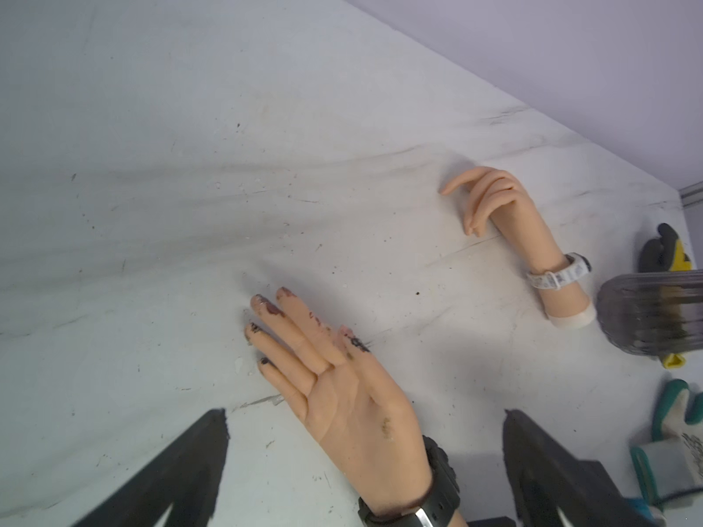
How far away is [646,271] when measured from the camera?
1.458 ft

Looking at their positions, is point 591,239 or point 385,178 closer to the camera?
point 385,178

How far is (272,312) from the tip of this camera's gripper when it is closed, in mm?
140

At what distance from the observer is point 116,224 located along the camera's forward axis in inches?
9.20

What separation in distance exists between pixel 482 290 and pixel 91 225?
0.364m

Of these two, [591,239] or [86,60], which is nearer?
[86,60]

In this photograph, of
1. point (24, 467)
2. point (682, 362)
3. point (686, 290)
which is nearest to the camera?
point (24, 467)

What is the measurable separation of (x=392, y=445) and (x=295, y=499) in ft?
0.307

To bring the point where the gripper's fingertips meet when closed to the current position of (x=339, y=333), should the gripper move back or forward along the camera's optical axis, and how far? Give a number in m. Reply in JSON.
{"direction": "forward", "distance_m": 0.118}

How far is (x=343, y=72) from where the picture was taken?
13.56 inches

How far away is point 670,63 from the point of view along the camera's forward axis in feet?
1.282

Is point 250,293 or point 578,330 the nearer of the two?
point 250,293

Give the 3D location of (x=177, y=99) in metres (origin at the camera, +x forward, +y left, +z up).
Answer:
(0.272, 0.154, 0.137)

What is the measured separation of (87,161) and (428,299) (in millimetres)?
311

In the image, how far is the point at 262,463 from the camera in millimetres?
226

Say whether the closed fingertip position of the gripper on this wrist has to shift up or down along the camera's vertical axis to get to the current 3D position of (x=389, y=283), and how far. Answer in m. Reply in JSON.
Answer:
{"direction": "up", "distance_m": 0.031}

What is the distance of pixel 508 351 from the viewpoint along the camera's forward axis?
12.90 inches

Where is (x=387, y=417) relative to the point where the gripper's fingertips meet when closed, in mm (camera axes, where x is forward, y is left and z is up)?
(98, -19, -45)

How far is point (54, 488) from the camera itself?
0.189m

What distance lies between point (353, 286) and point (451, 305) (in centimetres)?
11.4

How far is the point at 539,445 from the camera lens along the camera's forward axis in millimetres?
77

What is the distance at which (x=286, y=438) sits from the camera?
9.26 inches

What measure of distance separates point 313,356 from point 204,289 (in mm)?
103

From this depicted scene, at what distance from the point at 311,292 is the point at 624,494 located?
17.05 inches

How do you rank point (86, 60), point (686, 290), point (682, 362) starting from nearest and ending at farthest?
point (86, 60) < point (686, 290) < point (682, 362)

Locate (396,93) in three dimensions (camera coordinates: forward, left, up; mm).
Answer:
(365, -58, 199)

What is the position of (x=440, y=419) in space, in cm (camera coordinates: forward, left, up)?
(28.1, -8.6, -13.9)
